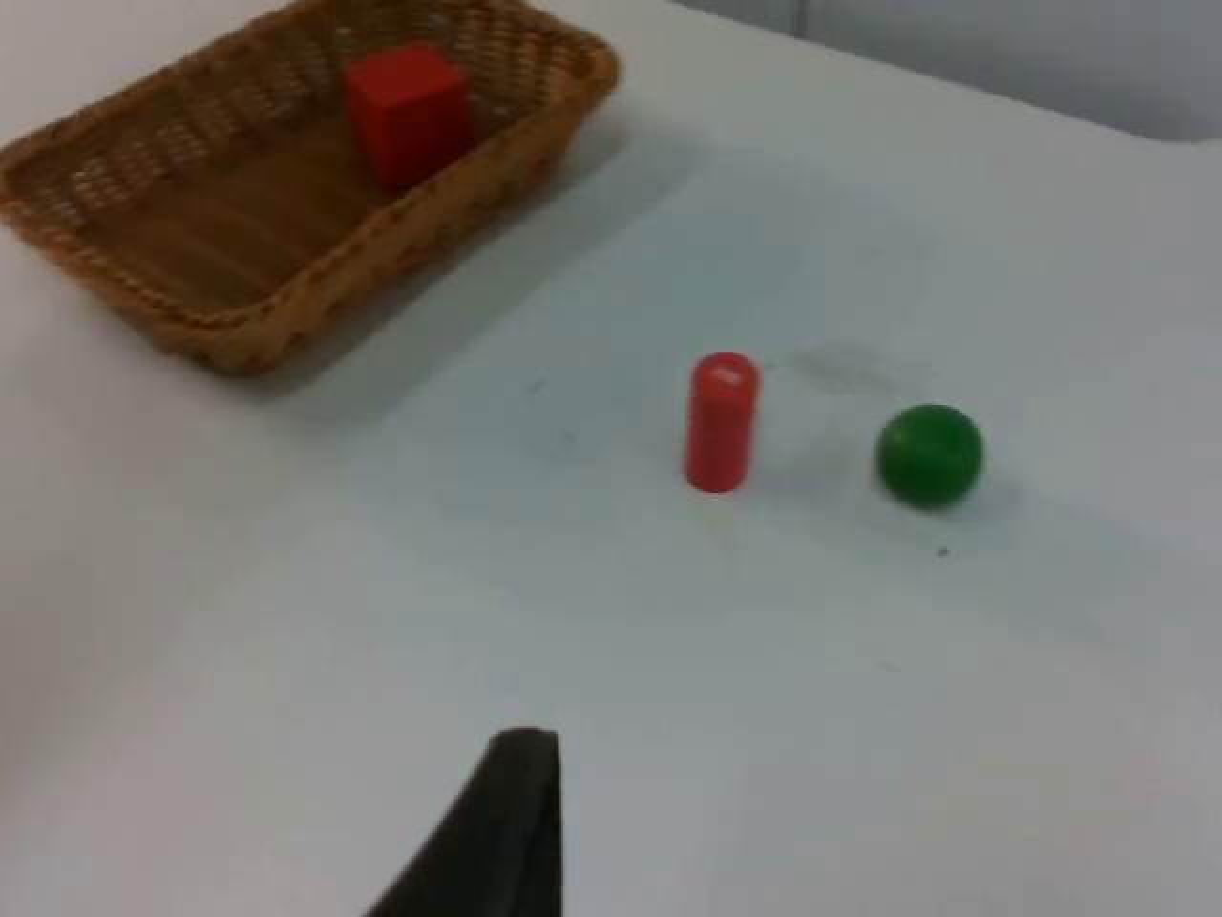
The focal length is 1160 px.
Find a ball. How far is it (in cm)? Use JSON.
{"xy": [928, 457], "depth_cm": 48.0}
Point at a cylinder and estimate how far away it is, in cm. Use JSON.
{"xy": [720, 423], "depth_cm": 47.5}
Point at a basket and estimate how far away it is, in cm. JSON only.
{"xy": [230, 344], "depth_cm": 49.8}
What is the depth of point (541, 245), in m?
0.62
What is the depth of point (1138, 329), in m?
0.58
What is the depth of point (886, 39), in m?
0.76
